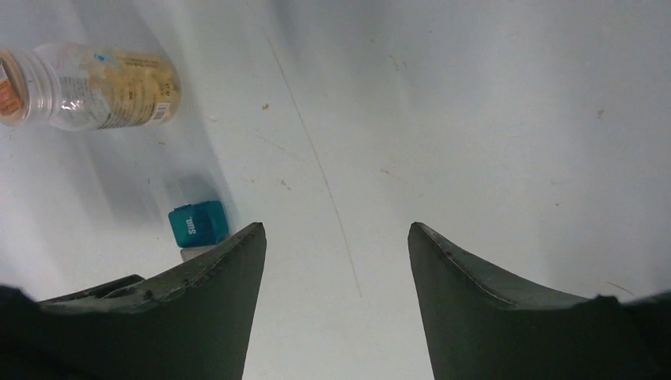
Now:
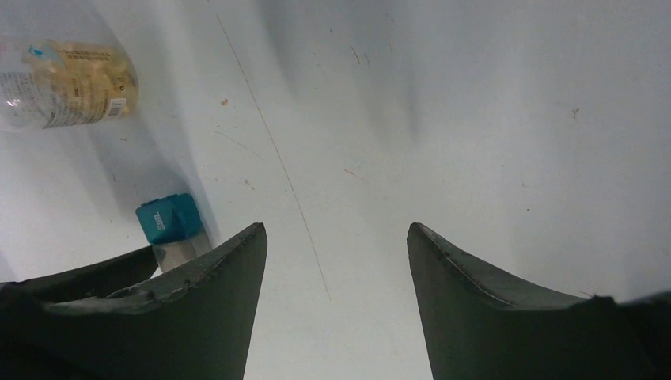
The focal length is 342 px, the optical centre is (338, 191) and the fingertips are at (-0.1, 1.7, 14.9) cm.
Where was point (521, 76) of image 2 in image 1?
[550, 79]
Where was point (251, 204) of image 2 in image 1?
[286, 204]
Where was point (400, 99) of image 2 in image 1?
[433, 98]
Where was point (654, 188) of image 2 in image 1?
out of view
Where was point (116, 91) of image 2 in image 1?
[162, 96]
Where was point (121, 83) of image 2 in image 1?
[167, 89]
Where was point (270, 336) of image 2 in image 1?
[300, 335]
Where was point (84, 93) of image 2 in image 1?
[136, 96]
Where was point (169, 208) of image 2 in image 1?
[203, 213]
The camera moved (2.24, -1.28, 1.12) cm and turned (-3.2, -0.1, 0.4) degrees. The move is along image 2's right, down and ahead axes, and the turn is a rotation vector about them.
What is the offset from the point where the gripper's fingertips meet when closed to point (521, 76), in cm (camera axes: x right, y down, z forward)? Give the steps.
In image 1: (550, 79)
Lens distortion: small
Corrected for the turn = (550, 79) rotated by (3.2, 0.1, -0.4) degrees = (554, 56)
Disparity in x = 554 - 521 = 33 px
Pixels from centre = 554 - 338 = 216 px
Depth = (focal length * move right - pixels from centre * move ahead) / disparity = (342 * 2.24 - 216 * 1.12) / 33 = (766.08 - 241.92) / 33 = 524.16 / 33 = 15.9 cm
Right of the camera = (x - centre x) * depth / focal length = (521 - 338) * 15.9 / 342 = 8.5 cm
Down from the camera = (y - centre y) * depth / focal length = (76 - 191) * 15.9 / 342 = -5.3 cm
Offset = (right, down, depth) - fingertips = (8.5, -5.3, 15.9) - (-0.1, 1.7, 14.9) = (8.6, -7.0, 1.0) cm
Is that point where the fingertips would close? no
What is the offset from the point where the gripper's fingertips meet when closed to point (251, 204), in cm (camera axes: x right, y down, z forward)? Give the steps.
In image 1: (286, 204)
Lens distortion: small
Corrected for the turn = (286, 204) rotated by (3.2, 0.1, -0.4) degrees = (287, 185)
Disparity in x = 287 - 251 = 36 px
Pixels from centre = 287 - 338 = -51 px
Depth = (focal length * move right - pixels from centre * move ahead) / disparity = (342 * 2.24 - (-51) * 1.12) / 36 = (766.08 - (-57.12)) / 36 = 823.2 / 36 = 22.9 cm
Right of the camera = (x - centre x) * depth / focal length = (251 - 338) * 22.9 / 342 = -5.8 cm
Down from the camera = (y - centre y) * depth / focal length = (204 - 191) * 22.9 / 342 = 0.9 cm
Offset = (right, down, depth) - fingertips = (-5.8, 0.9, 22.9) - (-0.1, 1.7, 14.9) = (-5.7, -0.8, 8.0) cm
Is that point where the fingertips would close? no
